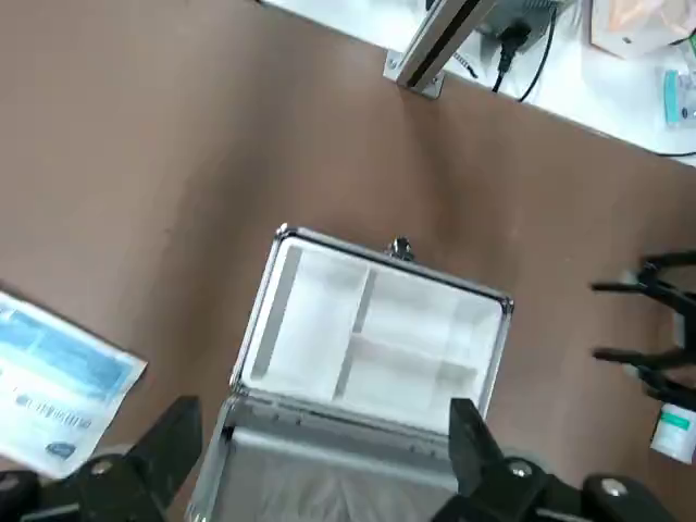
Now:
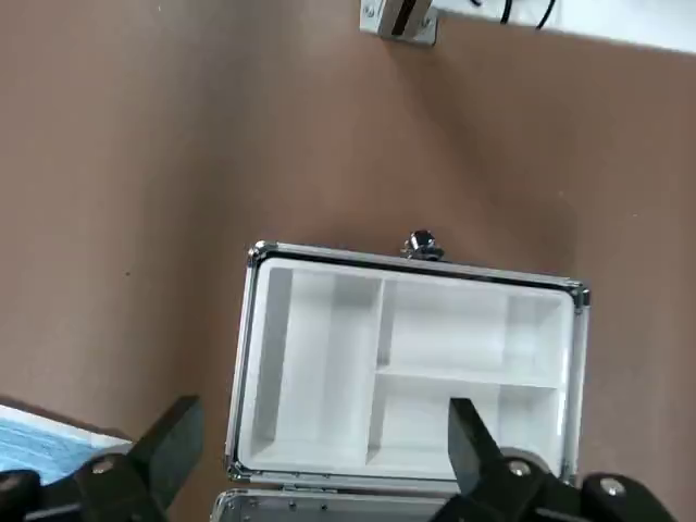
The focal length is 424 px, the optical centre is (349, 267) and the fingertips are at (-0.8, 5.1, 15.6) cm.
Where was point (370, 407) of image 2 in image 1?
[342, 361]
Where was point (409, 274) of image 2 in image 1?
[388, 268]
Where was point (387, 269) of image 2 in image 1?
[373, 261]
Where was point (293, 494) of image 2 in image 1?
[278, 408]
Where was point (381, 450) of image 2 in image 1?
[344, 394]
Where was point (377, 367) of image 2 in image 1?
[352, 332]
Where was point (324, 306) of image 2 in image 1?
[321, 279]
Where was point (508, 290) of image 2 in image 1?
[458, 294]
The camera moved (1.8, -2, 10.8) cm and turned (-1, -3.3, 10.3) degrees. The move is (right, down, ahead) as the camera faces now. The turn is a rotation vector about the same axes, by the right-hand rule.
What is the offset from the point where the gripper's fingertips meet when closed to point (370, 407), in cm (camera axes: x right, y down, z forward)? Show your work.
In image 1: (342, 361)
Lens distortion: small
Without the rotation = (342, 361) rotated by (1, 3.3, -10.3) degrees = (383, 351)
Parallax in y = 351 - 407 = -56 px
Pixels from centre = 351 - 267 = 84 px
Depth = (focal length * move down - pixels from centre * move ahead) / parallax = (424 * (-2) - 84 * 10.8) / (-56) = (-848 - 907.2) / (-56) = -1755.2 / (-56) = 31.3 cm
Right of the camera = (x - centre x) * depth / focal length = (370 - 349) * 31.3 / 424 = 1.6 cm
Down from the camera = (y - centre y) * depth / focal length = (407 - 267) * 31.3 / 424 = 10.3 cm
Offset = (right, down, depth) - fingertips = (1.6, 10.3, 31.3) - (-0.8, 5.1, 15.6) = (2.4, 5.2, 15.7) cm
Is that point where the fingertips would close? no
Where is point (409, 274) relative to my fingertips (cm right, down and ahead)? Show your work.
In image 1: (388, 268)
Lens distortion: small
Without the rotation = (388, 268) rotated by (1, 3.3, -10.3) degrees = (412, 251)
Parallax in y = 251 - 274 = -23 px
Pixels from centre = 251 - 267 = -16 px
Depth = (focal length * move down - pixels from centre * move ahead) / parallax = (424 * (-2) - (-16) * 10.8) / (-23) = (-848 - (-172.8)) / (-23) = -675.2 / (-23) = 29.4 cm
Right of the camera = (x - centre x) * depth / focal length = (409 - 349) * 29.4 / 424 = 4.2 cm
Down from the camera = (y - centre y) * depth / focal length = (274 - 267) * 29.4 / 424 = 0.5 cm
Offset = (right, down, depth) - fingertips = (4.2, 0.5, 29.4) - (-0.8, 5.1, 15.6) = (5.0, -4.6, 13.8) cm
Is that point where the fingertips would close? no
